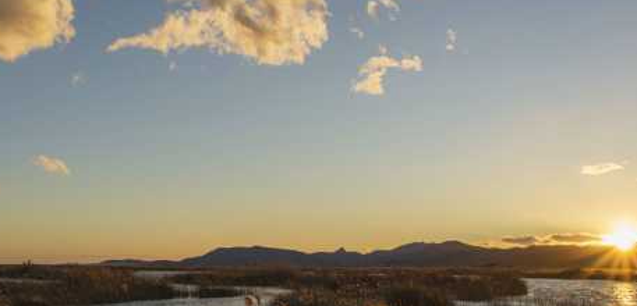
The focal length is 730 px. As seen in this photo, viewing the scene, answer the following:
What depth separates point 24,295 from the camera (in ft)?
103

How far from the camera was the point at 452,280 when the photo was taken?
164 ft

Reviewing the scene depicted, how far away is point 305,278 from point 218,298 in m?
14.2

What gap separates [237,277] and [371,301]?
37791 mm

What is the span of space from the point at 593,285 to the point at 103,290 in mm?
39526

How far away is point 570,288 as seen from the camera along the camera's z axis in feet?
177

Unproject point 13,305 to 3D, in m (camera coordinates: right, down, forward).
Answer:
(-11.98, 5.99, 28.60)

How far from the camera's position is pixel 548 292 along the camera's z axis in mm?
46993

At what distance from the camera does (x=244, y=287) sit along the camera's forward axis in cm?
5191

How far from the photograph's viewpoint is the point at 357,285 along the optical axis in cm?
3900

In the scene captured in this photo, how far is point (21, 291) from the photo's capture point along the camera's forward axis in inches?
1388

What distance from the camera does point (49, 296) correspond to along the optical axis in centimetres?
3520

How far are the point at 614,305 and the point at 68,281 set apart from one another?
98.0 ft

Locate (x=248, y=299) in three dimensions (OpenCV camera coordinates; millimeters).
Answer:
(-1439, 3026, 15125)

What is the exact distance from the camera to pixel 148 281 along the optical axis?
1694 inches

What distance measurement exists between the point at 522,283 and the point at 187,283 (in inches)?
991

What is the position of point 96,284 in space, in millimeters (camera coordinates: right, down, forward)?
(-11821, 7028, 38952)

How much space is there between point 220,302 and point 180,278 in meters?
26.4
